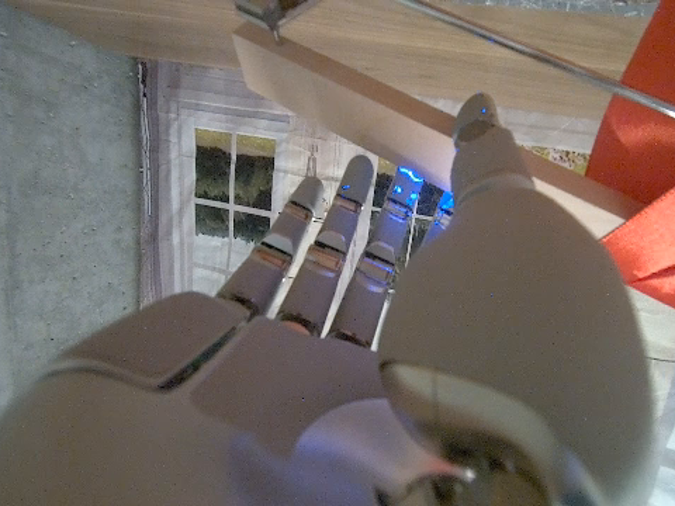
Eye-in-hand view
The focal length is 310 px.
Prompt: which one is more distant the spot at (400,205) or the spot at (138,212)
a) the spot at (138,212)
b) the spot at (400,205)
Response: a

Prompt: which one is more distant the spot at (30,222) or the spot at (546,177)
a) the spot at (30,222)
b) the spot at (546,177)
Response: a

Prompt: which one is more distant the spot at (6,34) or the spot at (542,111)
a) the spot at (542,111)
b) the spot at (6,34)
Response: b

